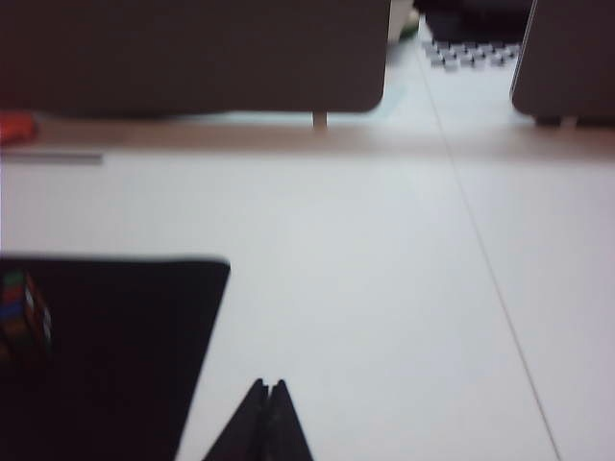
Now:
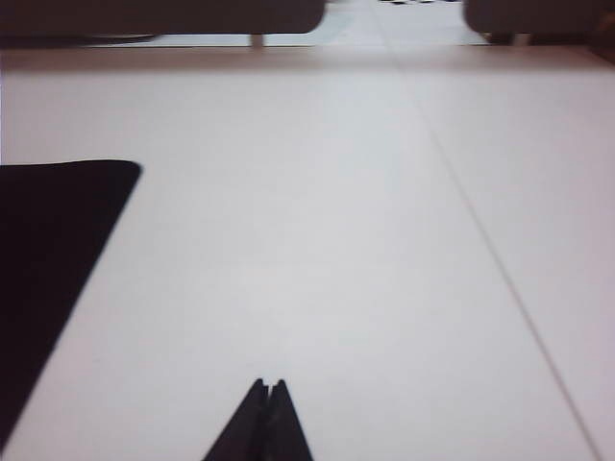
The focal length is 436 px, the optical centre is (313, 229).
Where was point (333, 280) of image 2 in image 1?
[387, 391]
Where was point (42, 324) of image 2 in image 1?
[160, 415]
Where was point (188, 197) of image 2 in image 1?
[265, 294]
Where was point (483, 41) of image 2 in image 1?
[531, 122]
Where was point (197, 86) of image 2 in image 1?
[268, 171]
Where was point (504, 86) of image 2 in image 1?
[549, 180]
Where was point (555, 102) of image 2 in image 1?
[597, 201]
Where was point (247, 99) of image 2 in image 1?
[311, 187]
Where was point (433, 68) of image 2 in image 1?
[481, 155]
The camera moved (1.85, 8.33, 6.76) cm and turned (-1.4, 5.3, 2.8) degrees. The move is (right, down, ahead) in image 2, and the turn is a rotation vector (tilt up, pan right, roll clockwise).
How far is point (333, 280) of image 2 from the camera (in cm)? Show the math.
In image 1: (387, 391)
Lens distortion: small
With the camera's turn undone = (387, 391) rotated by (1.4, -5.3, -2.8) degrees = (353, 374)
Shift in y = 374 - 280 = 94 px
Pixels from centre = 374 - 229 = 145 px
Depth = (focal length · move down - pixels from centre · move ahead) / shift = (436 · 8.33 - 145 · 6.76) / 94 = (3631.88 - 980.2) / 94 = 2651.68 / 94 = 28.2 cm
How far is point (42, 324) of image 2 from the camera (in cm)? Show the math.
In image 1: (160, 415)
Lens distortion: small
With the camera's turn undone = (160, 415) rotated by (1.4, -5.3, -2.8) degrees = (124, 417)
Shift in y = 417 - 324 = 93 px
Pixels from centre = 417 - 229 = 188 px
Depth = (focal length · move down - pixels from centre · move ahead) / shift = (436 · 8.33 - 188 · 6.76) / 93 = (3631.88 - 1270.88) / 93 = 2361 / 93 = 25.4 cm
